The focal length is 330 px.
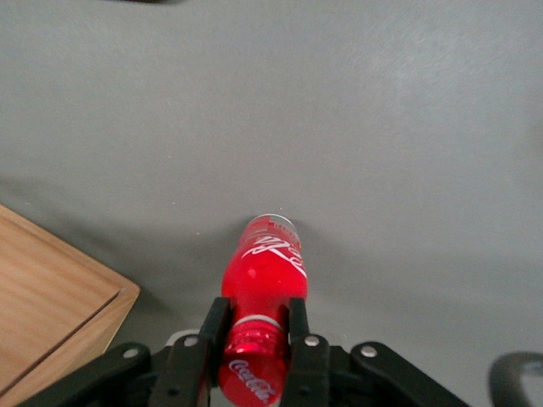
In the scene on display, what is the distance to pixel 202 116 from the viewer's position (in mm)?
308

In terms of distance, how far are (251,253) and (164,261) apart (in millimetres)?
178

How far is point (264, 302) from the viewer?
154 mm

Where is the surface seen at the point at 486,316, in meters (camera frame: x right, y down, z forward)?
(0.224, 0.120, 0.344)

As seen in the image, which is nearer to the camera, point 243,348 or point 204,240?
point 243,348

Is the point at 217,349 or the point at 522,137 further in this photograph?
the point at 522,137

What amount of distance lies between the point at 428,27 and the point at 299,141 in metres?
0.154

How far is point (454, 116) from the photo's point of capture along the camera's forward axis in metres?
0.306

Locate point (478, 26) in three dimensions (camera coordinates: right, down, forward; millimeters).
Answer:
(183, -160, 291)

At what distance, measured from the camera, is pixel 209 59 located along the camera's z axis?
0.299 metres

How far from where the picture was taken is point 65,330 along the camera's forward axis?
239mm

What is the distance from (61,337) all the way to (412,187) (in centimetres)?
32.1

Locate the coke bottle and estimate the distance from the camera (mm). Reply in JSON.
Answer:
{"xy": [261, 280], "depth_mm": 170}

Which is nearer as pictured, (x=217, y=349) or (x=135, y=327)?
(x=217, y=349)

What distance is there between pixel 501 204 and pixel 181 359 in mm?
340

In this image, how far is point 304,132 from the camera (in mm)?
310

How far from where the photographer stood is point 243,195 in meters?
0.322

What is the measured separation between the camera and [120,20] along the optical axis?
0.963 ft
